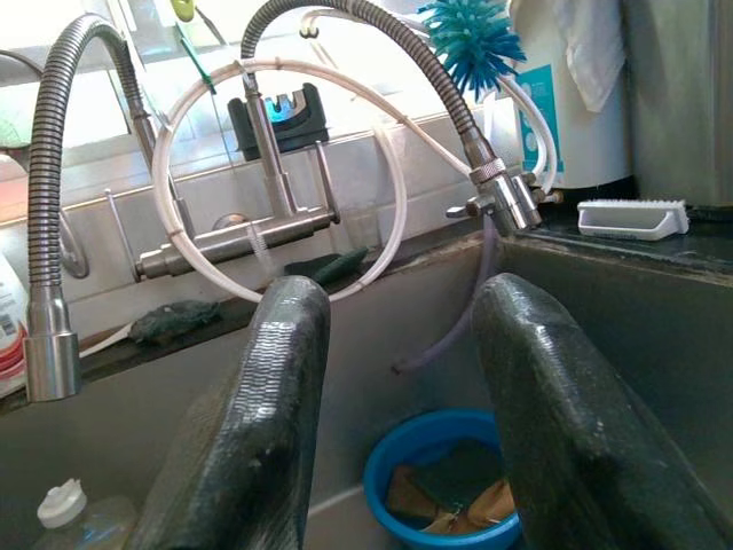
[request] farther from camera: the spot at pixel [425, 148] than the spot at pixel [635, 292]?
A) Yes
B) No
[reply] A)
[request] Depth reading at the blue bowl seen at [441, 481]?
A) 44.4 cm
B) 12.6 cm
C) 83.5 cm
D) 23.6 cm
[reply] A)
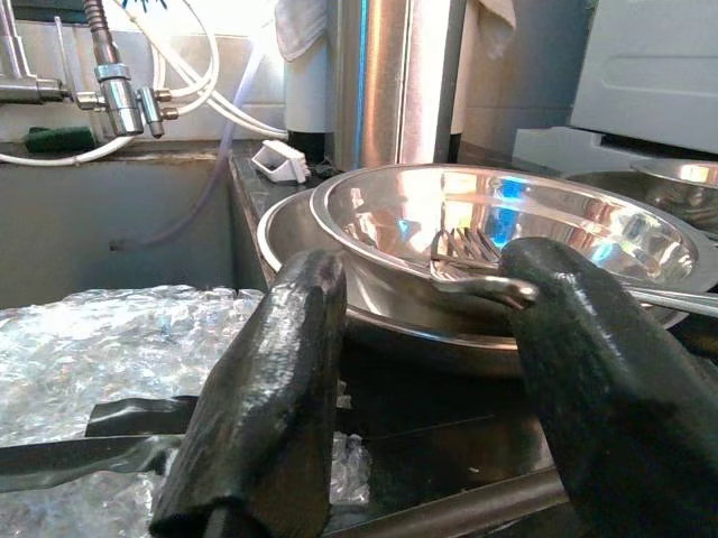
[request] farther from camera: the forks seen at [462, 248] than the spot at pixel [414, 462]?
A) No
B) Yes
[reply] B)
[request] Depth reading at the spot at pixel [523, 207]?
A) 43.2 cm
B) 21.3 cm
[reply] B)
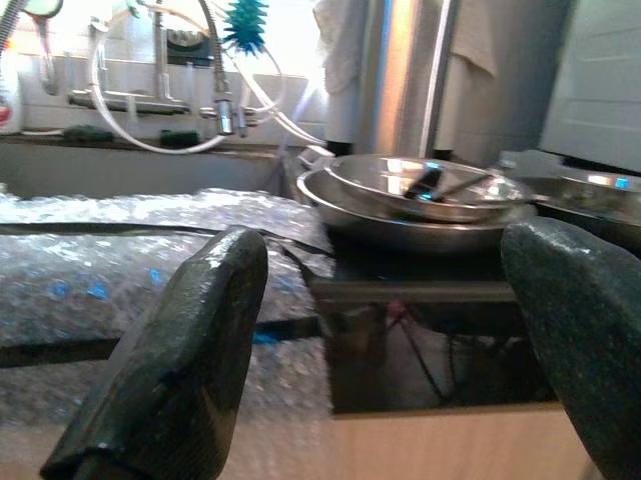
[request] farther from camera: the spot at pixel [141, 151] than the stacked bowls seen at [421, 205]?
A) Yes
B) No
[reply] A)
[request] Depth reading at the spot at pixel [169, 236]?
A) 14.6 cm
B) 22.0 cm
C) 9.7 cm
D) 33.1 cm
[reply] B)
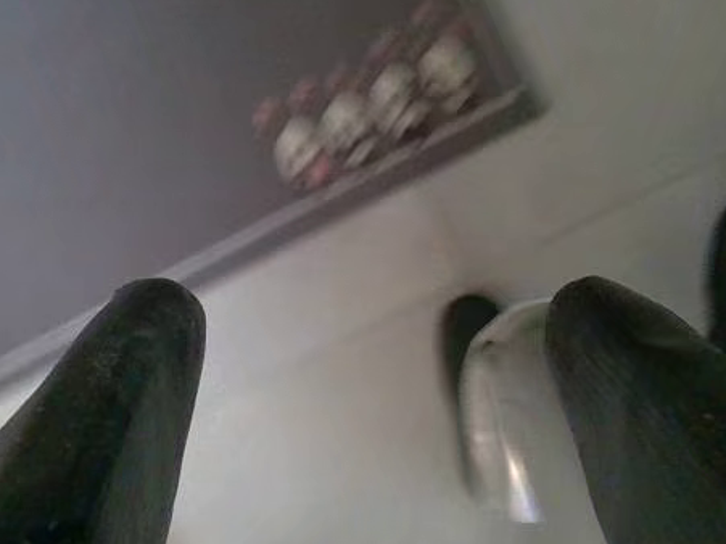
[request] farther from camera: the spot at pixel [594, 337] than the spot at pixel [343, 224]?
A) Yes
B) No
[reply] B)
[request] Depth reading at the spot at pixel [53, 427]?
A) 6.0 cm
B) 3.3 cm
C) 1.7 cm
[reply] A)
